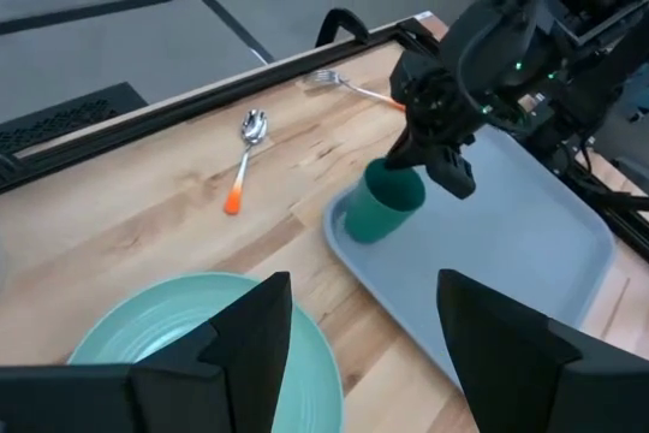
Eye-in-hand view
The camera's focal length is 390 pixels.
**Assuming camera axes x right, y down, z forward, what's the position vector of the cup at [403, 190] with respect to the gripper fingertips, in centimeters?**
[8.2, -5.6, 36.8]

